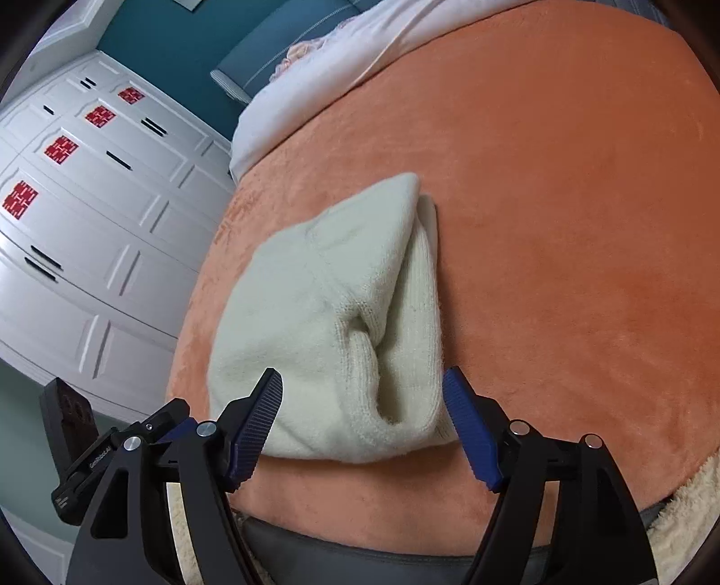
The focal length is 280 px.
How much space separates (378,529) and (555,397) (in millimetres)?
160

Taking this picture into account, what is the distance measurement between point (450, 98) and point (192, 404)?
711mm

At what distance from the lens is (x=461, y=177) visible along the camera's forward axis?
273 millimetres

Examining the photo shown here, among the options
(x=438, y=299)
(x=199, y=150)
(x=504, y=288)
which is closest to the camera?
(x=504, y=288)

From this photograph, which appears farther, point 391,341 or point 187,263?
point 187,263

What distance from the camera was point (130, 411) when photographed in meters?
0.82

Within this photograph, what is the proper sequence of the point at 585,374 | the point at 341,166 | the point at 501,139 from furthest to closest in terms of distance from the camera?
1. the point at 341,166
2. the point at 501,139
3. the point at 585,374

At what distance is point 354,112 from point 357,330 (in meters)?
0.66

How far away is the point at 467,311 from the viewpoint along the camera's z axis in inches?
8.05

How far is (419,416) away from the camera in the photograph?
0.15 metres

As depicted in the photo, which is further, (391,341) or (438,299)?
(438,299)

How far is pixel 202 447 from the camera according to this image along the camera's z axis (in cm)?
6.5

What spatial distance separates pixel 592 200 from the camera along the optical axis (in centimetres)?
16.5

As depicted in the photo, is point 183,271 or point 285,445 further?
point 183,271

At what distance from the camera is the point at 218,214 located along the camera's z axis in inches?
62.25

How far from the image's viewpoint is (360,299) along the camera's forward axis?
0.18 metres

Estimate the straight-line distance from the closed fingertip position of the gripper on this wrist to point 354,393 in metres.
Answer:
0.03

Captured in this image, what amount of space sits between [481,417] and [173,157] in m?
2.01

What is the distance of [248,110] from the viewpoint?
0.93m

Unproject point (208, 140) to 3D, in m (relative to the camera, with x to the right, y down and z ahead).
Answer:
(-1.139, -1.208, 1.614)

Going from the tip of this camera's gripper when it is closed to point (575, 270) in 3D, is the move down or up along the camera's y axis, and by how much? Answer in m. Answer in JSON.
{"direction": "up", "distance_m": 0.059}

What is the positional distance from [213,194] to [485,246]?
185.5 centimetres

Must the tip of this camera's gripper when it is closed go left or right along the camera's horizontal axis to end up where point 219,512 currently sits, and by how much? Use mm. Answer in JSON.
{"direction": "left", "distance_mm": 34}

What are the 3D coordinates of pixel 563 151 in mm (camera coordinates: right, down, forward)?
(204, -153, 199)

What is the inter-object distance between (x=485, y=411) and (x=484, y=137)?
1.065 feet

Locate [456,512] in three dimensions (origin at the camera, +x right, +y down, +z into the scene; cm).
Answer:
(6.2, 13.8, 13.9)

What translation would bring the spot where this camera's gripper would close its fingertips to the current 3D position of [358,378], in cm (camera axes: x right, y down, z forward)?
(-0.3, 0.7, 3.0)
